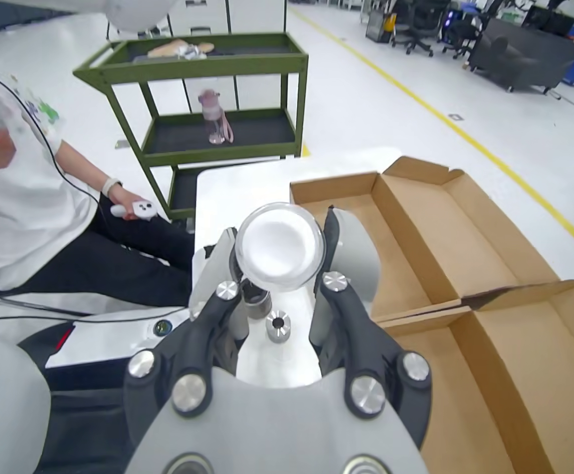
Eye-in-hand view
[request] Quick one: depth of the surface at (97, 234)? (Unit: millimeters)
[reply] Around 670 mm
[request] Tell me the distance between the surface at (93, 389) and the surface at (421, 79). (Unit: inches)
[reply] Around 151.5 in
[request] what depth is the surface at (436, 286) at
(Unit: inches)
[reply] Around 15.9 in
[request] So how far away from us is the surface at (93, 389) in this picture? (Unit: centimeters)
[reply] Around 65.8 cm
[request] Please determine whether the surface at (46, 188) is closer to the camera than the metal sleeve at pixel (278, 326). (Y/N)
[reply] N
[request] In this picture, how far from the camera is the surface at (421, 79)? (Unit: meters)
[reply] Around 2.737 m
